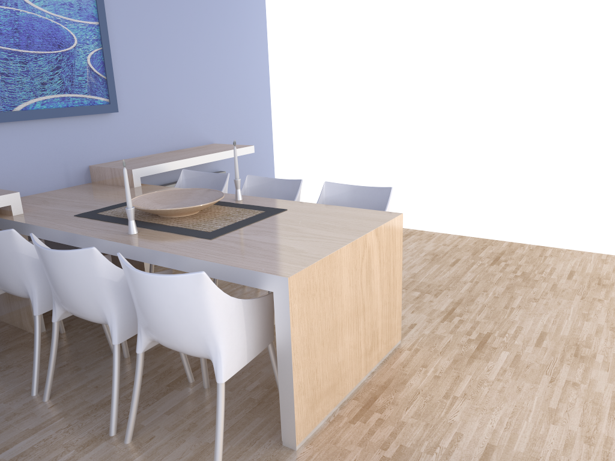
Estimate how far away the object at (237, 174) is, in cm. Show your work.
Edge pixels: (235, 140), (238, 201)
Actual size ≈ 34.5 cm
Apparent size = sqrt((238 - 235)^2 + (201 - 140)^2) = 61 px
Focal length ≈ 530 px
Distance from the camera = focal length * actual size / apparent size = 530 * 34.5 / 61 = 299.8 cm
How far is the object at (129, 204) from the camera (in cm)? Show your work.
Edge pixels: (124, 159), (133, 234)
Actual size ≈ 34.4 cm
Apparent size = sqrt((133 - 124)^2 + (234 - 159)^2) = 76 px
Distance from the camera = focal length * actual size / apparent size = 530 * 34.4 / 76 = 239.9 cm
